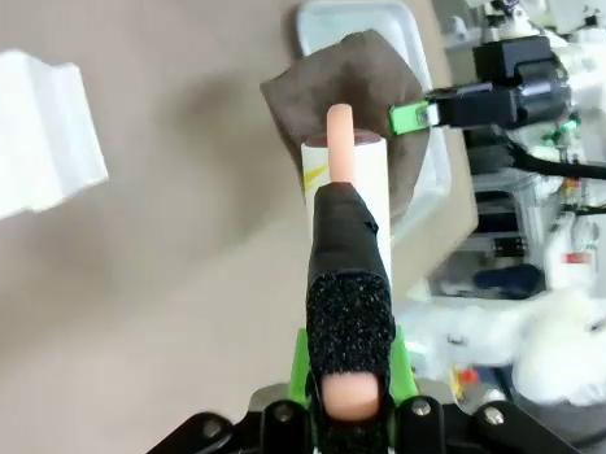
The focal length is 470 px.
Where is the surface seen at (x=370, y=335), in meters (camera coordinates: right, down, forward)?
(0.015, 0.024, 0.101)

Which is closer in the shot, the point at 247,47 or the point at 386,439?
the point at 386,439

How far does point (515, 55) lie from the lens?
0.390 m

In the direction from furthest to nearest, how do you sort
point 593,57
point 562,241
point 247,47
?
1. point 562,241
2. point 247,47
3. point 593,57

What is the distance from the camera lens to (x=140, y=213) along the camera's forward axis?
430 millimetres

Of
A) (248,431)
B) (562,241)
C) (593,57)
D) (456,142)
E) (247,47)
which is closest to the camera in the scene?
(248,431)

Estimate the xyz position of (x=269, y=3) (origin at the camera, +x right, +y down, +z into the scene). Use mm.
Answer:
(-44, -282, 549)

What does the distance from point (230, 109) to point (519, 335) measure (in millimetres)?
648

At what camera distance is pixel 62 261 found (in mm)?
374

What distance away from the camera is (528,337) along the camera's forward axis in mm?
753

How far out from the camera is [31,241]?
1.160 feet

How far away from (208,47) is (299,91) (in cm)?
16.4

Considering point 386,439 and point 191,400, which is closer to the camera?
point 386,439

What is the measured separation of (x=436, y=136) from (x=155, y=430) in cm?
65.4

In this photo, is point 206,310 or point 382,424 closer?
point 382,424

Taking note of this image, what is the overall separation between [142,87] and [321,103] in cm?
18.0

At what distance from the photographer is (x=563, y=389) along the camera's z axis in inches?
26.05

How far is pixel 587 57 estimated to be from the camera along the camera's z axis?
40.8 centimetres

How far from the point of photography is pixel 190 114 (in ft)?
1.544

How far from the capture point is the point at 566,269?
187.2 cm

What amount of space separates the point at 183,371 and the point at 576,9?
334.0 cm

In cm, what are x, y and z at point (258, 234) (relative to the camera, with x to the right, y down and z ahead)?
(-5.0, 0.8, 53.6)

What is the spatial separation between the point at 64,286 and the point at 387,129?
315 mm
